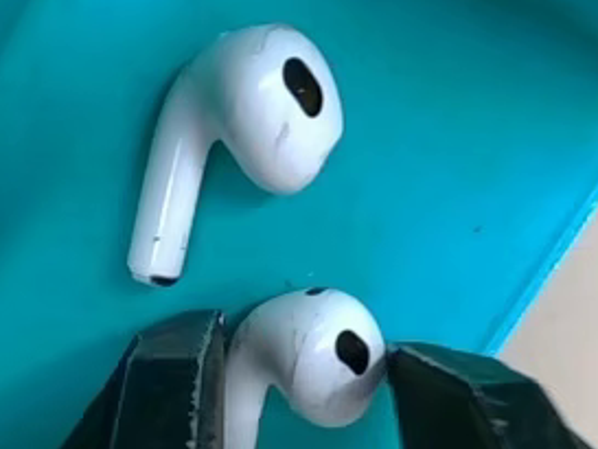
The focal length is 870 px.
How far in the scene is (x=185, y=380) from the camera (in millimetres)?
79

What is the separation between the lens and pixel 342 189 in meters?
0.10

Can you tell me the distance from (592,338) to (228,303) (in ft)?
0.17

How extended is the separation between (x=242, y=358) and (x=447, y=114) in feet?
0.12

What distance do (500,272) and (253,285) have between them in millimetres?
33

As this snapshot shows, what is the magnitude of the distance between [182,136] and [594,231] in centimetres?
5.8

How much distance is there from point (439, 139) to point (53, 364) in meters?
0.05

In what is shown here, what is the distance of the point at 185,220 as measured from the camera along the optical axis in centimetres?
9.3

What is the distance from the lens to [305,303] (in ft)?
0.32

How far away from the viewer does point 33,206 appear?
91 mm

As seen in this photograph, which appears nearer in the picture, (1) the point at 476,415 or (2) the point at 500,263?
(1) the point at 476,415

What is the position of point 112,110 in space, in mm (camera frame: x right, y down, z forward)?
(-20, -12, 92)

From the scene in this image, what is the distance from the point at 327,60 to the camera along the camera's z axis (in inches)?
3.94

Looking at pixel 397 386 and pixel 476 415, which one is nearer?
pixel 476 415

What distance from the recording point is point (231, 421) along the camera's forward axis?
0.10m

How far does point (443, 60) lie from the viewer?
104 mm

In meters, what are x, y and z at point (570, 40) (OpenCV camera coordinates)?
(0.032, -0.022, 0.107)

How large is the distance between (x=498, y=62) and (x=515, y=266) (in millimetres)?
26

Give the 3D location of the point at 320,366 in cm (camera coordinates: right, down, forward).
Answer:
(0.2, 1.6, 9.3)

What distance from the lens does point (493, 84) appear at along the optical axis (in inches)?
4.19
